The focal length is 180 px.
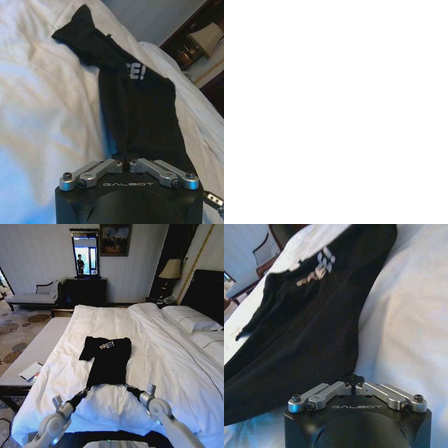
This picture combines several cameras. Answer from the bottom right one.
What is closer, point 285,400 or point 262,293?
point 285,400

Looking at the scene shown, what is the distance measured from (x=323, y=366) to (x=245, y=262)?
448.8cm

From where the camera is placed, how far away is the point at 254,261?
3923 mm

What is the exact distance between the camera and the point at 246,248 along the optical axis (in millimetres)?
3729

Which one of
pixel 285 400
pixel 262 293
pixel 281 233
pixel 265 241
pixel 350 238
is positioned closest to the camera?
pixel 285 400

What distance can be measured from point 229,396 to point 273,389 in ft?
0.229

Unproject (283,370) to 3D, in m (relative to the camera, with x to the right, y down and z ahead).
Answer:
(-0.076, 0.051, 0.272)

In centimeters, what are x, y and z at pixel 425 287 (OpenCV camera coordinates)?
(13.7, -7.4, 27.4)

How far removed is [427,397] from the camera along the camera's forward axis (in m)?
0.181

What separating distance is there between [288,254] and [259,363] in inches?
34.01

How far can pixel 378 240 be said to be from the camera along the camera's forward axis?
0.418 metres

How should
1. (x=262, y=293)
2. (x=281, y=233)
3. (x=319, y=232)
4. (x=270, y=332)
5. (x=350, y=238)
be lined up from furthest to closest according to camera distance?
(x=281, y=233) > (x=319, y=232) > (x=262, y=293) > (x=350, y=238) > (x=270, y=332)

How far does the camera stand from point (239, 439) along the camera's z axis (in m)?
0.277

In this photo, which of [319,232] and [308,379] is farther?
[319,232]

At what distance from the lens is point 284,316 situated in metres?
0.443

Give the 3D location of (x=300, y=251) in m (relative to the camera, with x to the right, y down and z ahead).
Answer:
(-0.172, -0.410, 0.894)

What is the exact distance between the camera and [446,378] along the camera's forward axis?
18.4 centimetres

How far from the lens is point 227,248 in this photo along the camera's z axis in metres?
3.780

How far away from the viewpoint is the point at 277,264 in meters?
1.066

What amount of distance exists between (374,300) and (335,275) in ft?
0.646

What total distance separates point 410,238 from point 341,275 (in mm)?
175

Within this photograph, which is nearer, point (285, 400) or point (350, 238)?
point (285, 400)

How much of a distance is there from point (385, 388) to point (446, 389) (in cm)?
7.8
